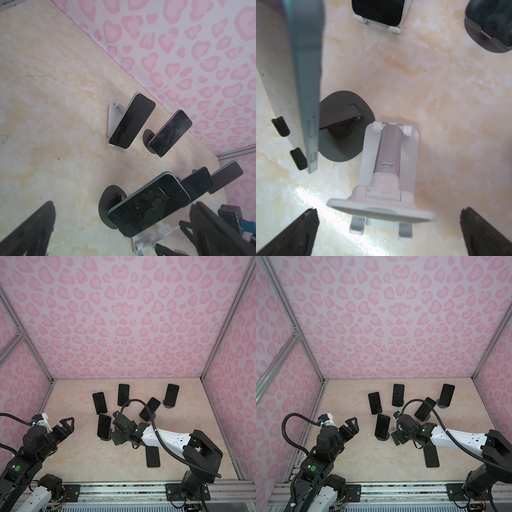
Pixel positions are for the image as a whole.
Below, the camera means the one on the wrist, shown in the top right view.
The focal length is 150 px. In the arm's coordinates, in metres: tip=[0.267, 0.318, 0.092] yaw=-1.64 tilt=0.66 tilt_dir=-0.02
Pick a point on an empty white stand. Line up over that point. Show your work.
Empty white stand: pixel (385, 160)
Spot straight below the gripper: (386, 217)
Offset right in the image ≈ -0.002 m
Offset up in the image ≈ 0.034 m
Image right, in the arm's axes = (cos(yaw), sin(yaw)) = (cos(-1.64), sin(-1.64)) = (-0.069, -0.998)
Image up, in the arm's axes = (-sin(yaw), cos(yaw)) = (0.998, -0.069)
Move = offset right × image right + offset up × image up = -0.002 × (-0.069, -0.998) + 0.034 × (0.998, -0.069) = (0.034, 0.000) m
New position = tip + move = (0.267, 0.318) + (0.034, 0.000) = (0.301, 0.318) m
Distance to move = √(0.034² + 0.000²) = 0.034 m
Lined up before moving (within 0.02 m)? 0.034 ≥ 0.02, so no
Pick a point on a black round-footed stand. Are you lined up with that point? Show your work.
Black round-footed stand: pixel (338, 146)
Spot straight below the gripper: (386, 217)
Offset right in the image ≈ -0.064 m
Offset up in the image ≈ 0.052 m
Image right, in the arm's axes = (cos(yaw), sin(yaw)) = (cos(-1.64), sin(-1.64)) = (-0.069, -0.998)
Image up, in the arm's axes = (-sin(yaw), cos(yaw)) = (0.998, -0.069)
Move = offset right × image right + offset up × image up = -0.064 × (-0.069, -0.998) + 0.052 × (0.998, -0.069) = (0.056, 0.060) m
New position = tip + move = (0.267, 0.318) + (0.056, 0.060) = (0.323, 0.378) m
Distance to move = √(0.056² + 0.060²) = 0.082 m
Lined up (within 0.02 m)? 0.082 ≥ 0.02, so no
